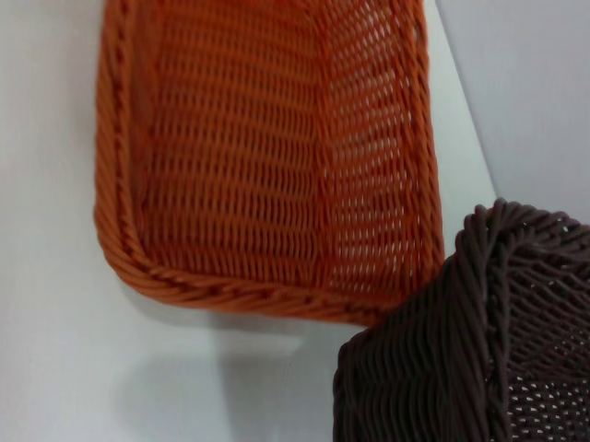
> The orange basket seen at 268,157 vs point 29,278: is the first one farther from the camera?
Yep.
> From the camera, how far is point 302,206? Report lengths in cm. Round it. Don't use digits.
Thirty-nine centimetres.
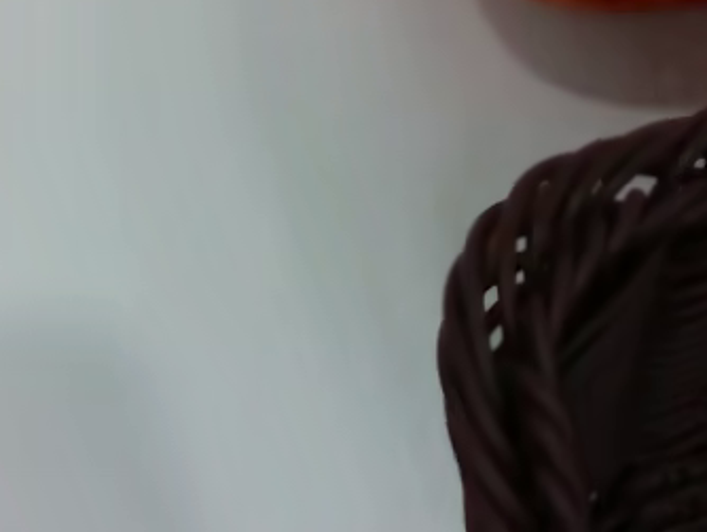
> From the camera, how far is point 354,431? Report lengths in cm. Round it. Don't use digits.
Twenty-eight centimetres.
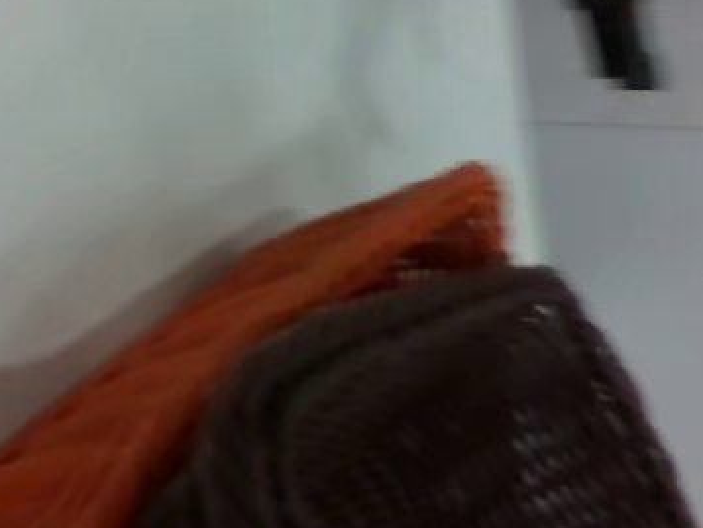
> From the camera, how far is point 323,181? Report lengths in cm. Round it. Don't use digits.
Forty-nine centimetres.
